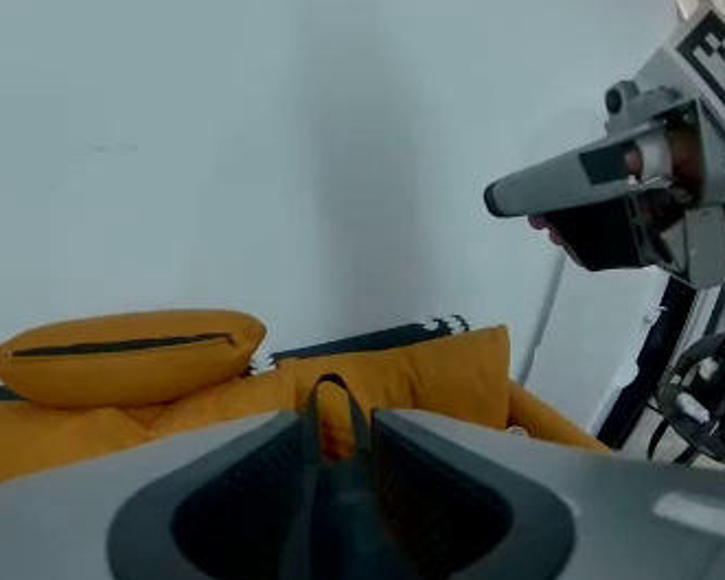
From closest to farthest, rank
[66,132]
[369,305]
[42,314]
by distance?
[66,132], [42,314], [369,305]

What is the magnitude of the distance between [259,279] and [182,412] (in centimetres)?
25.1

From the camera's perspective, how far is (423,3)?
0.501 m

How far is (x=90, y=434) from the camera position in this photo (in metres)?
0.332

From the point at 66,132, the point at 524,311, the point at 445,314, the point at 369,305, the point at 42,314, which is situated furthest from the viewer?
the point at 524,311

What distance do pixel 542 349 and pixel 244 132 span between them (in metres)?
1.182

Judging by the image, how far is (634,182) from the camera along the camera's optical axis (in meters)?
0.157

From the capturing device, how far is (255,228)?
52.3 cm

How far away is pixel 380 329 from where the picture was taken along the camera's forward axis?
74.8cm

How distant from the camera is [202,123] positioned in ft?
1.374

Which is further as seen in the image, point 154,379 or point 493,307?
point 493,307

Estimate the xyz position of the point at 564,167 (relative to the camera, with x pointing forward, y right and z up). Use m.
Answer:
(0.165, 0.115, 0.068)

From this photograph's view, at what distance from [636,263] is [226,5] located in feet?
1.927

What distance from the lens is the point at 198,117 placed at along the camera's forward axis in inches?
16.22

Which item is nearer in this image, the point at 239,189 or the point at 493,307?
the point at 239,189

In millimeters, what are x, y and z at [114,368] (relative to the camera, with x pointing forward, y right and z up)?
(351, -306, -104)

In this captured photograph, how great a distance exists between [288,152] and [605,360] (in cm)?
111.3

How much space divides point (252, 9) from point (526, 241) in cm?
89.6

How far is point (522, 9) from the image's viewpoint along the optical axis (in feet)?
2.009

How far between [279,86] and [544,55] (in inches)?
29.01

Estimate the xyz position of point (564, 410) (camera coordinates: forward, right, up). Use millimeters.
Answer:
(1094, 736, -452)

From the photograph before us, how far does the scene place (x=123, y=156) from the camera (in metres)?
0.380

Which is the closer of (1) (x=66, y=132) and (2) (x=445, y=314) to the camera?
(1) (x=66, y=132)
